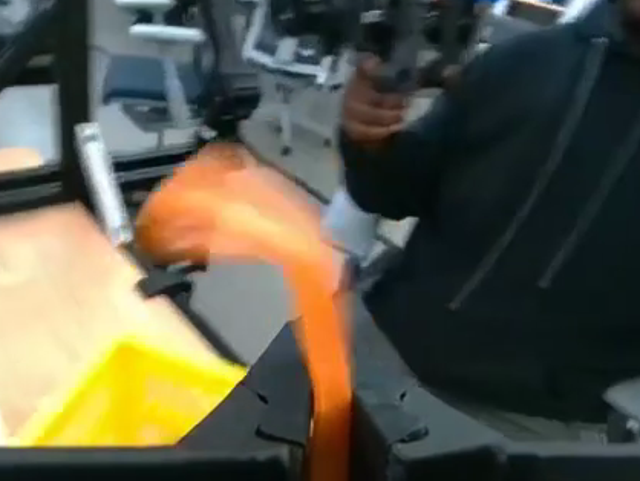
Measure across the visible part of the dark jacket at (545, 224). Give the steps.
Actual size ~ 46.3 cm
Edge pixels: (545, 29), (545, 415)
Apparent size = 415 - 29 = 386 px
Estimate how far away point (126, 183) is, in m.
0.685
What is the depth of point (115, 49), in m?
2.001
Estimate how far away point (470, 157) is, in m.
0.602
